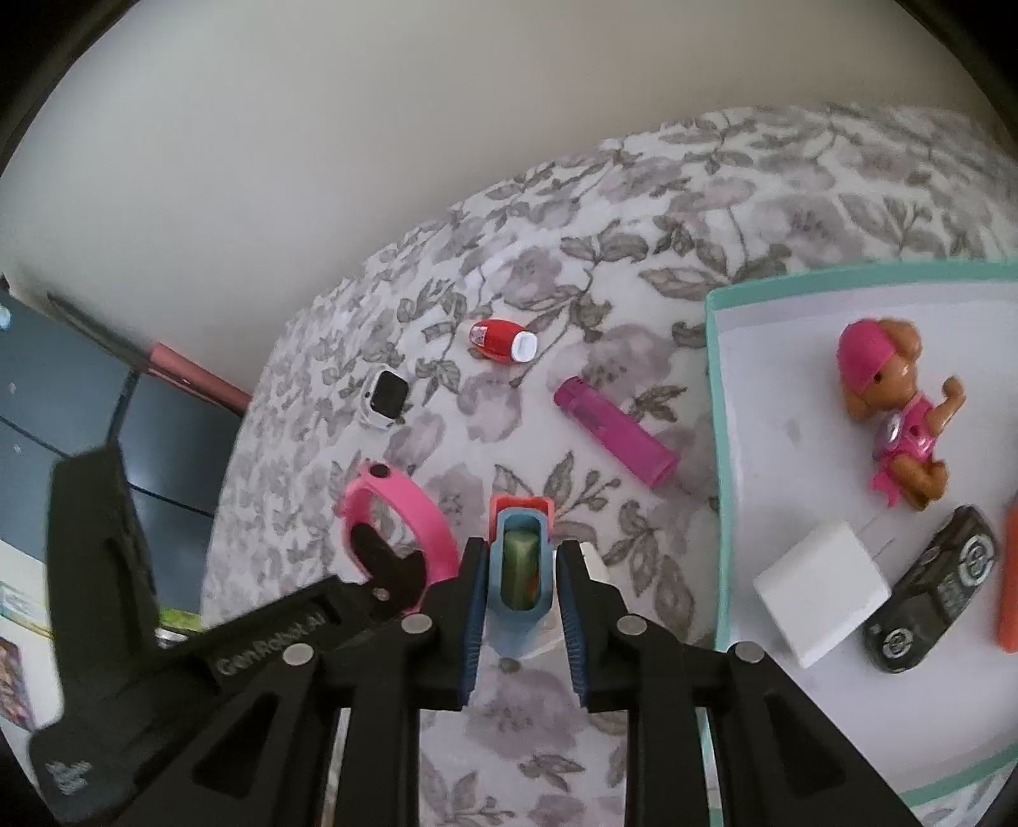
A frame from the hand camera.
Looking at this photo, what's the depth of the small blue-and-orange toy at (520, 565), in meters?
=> About 0.11 meters.
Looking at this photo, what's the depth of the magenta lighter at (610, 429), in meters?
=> About 0.19 meters.
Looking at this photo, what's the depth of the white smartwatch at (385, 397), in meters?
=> About 0.31 meters.
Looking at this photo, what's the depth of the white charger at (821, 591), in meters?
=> About 0.10 meters.
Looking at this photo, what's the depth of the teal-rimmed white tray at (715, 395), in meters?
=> About 0.14 meters.
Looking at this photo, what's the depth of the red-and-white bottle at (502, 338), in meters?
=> About 0.25 meters.
